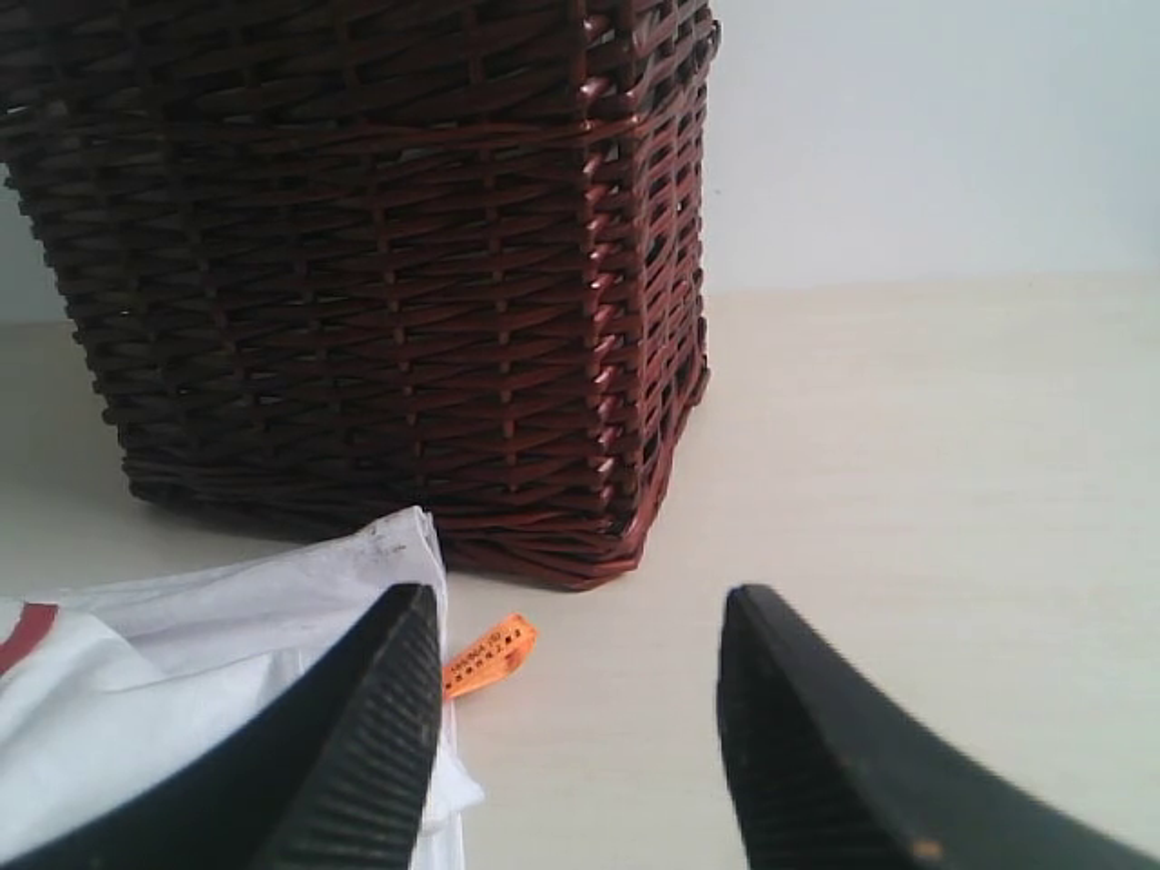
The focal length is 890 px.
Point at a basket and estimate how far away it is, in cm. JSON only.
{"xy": [372, 245], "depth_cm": 35.0}
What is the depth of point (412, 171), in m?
0.328
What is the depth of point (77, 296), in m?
0.415
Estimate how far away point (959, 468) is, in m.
0.475
